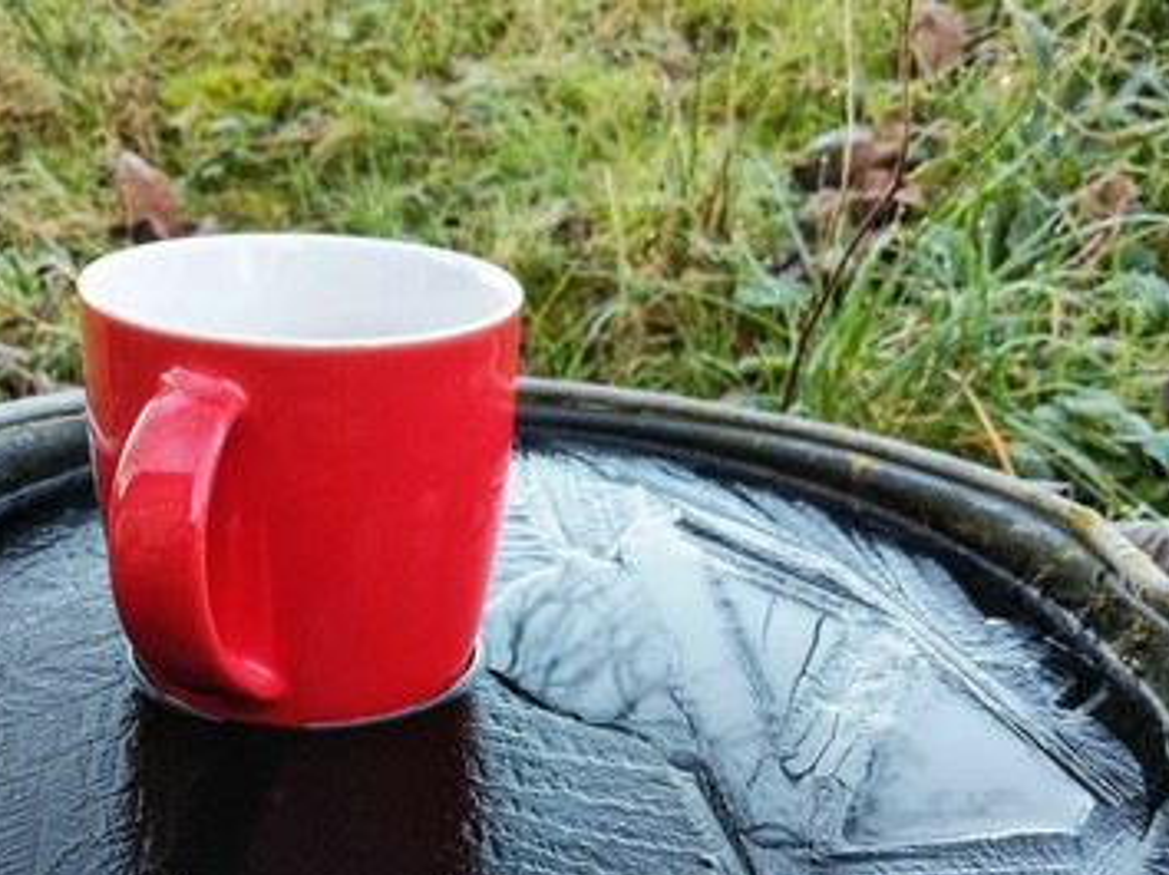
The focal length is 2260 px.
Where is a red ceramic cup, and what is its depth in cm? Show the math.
Pixel: (298, 467)
Edge pixels: (285, 236), (315, 724)
Apparent span = sqrt((315 - 285)**2 + (724 - 236)**2) = 489 px
True span ~ 10.0 cm
Depth = focal length * true span / apparent span = 2260 * 10.0 / 489 = 46.2 cm
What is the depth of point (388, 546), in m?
0.47
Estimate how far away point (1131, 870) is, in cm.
45.9
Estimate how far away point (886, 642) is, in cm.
53.5
